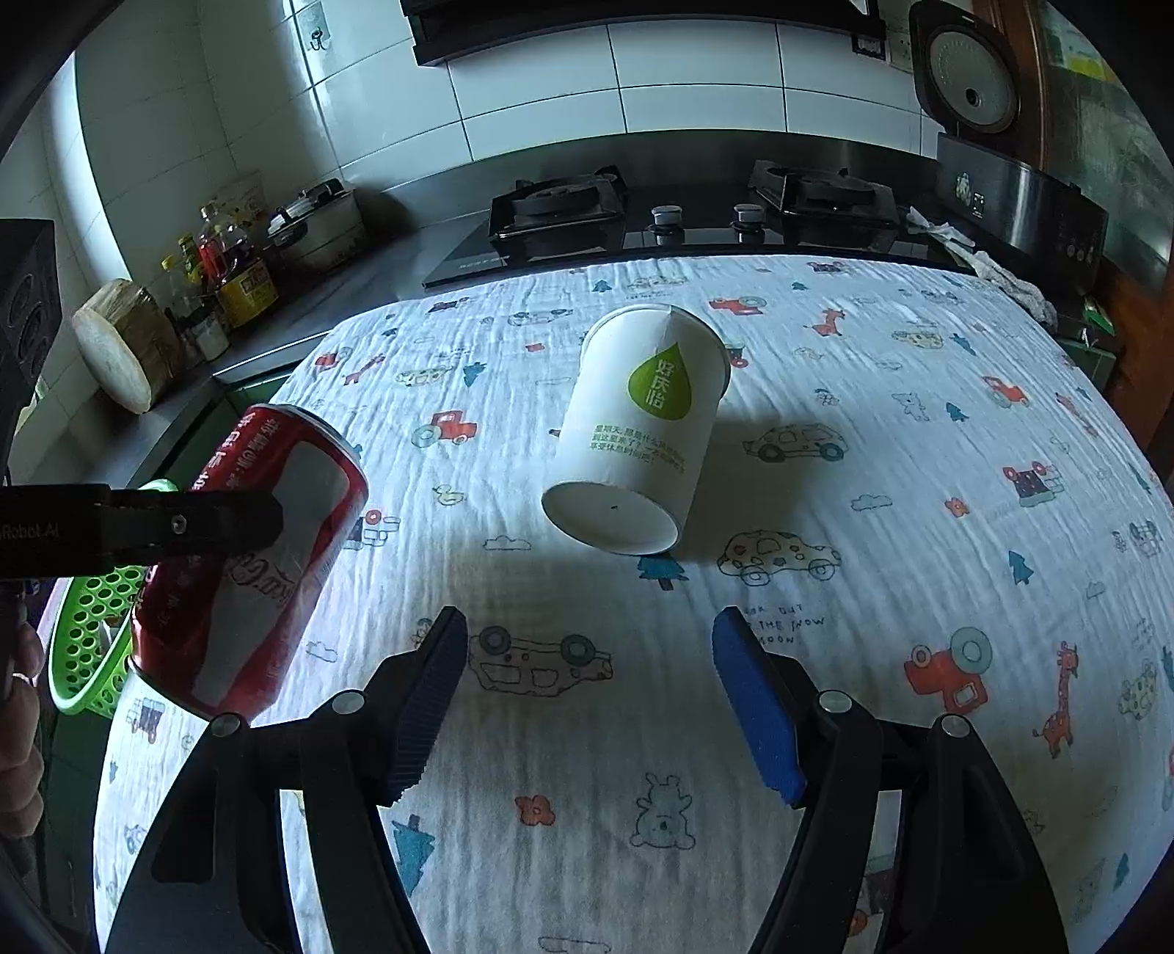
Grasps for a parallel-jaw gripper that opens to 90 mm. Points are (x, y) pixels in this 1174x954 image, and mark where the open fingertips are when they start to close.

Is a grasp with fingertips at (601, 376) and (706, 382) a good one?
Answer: No

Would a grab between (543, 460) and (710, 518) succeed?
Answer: Yes

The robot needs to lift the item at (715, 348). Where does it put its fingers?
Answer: [[551, 423], [737, 439]]

